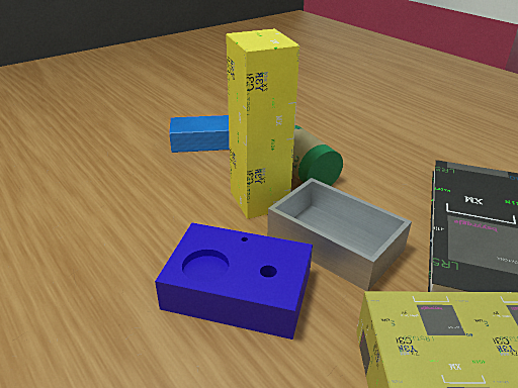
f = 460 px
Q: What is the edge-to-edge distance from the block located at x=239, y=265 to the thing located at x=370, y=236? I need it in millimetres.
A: 11
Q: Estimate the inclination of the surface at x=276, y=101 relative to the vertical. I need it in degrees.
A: 0
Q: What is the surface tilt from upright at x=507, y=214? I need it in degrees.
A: 90
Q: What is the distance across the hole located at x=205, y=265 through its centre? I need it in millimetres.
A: 34
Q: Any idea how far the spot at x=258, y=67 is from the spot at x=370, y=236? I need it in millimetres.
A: 174
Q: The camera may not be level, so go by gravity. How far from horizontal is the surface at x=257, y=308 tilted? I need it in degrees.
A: 89
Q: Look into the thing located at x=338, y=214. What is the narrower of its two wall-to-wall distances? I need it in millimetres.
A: 55
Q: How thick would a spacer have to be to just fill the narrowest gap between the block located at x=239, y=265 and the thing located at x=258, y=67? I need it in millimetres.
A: 52
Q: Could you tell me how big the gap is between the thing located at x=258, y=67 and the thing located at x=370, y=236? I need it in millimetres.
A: 9
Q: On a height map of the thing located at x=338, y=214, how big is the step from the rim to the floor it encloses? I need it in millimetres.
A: 27
